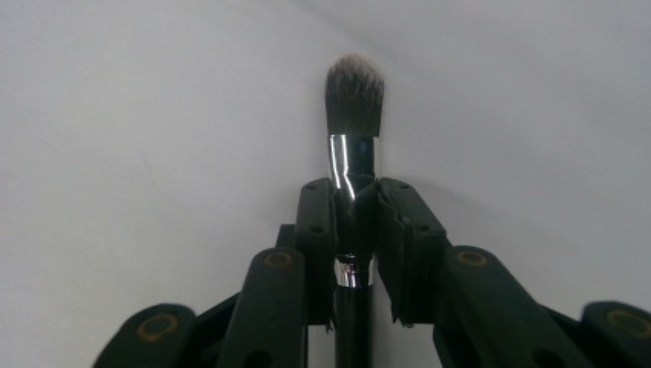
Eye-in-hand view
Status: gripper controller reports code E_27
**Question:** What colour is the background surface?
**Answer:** The background surface is a plain light grey.

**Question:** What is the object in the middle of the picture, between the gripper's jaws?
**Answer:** It is a brush with soft bristles, like a makeup brush.

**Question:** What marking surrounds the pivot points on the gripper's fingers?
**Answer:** Brownish rings

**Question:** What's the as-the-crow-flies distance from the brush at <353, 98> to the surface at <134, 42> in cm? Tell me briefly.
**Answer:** The straight-line distance between the brush at <353, 98> and the surface at <134, 42> is 7.9 cm.

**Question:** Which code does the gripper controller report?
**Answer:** E_27

